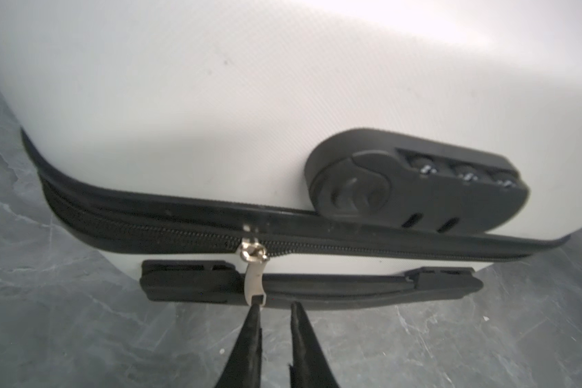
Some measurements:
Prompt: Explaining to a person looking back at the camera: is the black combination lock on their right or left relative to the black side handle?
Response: left

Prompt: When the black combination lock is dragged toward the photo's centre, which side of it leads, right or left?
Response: left

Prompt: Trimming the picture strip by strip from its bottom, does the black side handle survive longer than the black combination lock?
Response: no

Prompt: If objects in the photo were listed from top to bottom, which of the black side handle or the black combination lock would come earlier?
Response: the black combination lock

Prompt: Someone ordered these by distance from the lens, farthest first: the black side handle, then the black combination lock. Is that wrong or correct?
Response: correct

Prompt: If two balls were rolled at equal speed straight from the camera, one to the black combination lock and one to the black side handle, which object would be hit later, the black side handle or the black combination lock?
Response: the black side handle

